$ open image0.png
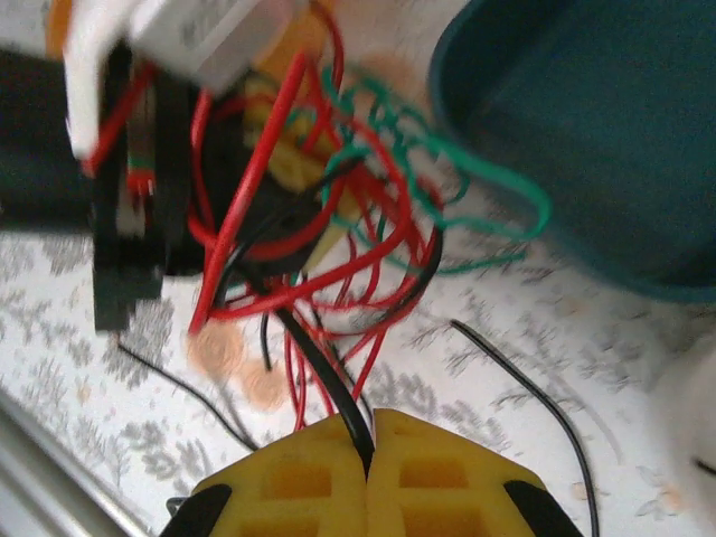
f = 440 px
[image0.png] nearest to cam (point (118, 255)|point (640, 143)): Point (118, 255).
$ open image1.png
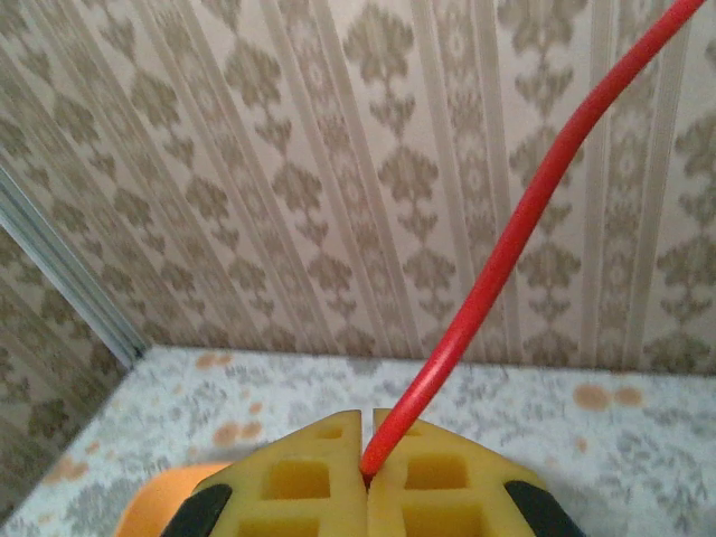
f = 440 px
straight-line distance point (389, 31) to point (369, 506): 0.415 metres.
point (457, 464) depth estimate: 0.070 metres.
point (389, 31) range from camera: 0.393 metres.
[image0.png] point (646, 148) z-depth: 0.223 metres.
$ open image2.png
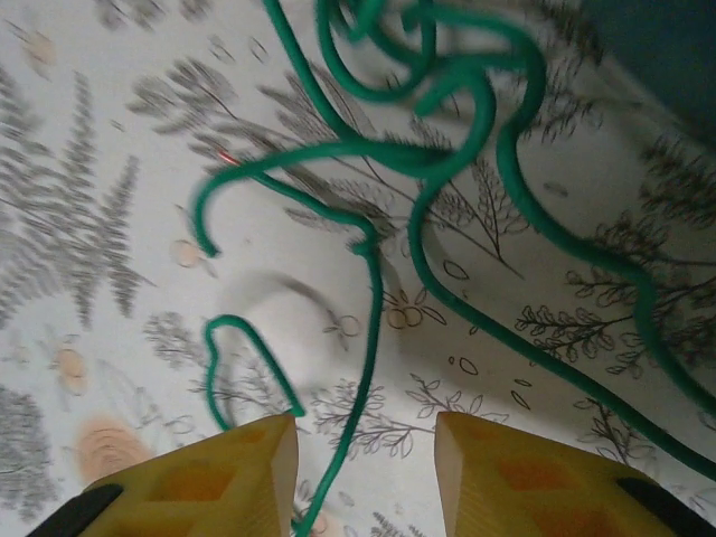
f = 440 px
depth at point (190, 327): 0.129 metres.
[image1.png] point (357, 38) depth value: 0.405 metres.
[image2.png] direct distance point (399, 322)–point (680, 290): 0.059 metres.
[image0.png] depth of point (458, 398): 0.229 metres.
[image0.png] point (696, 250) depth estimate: 0.207 metres.
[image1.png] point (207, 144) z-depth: 0.533 metres.
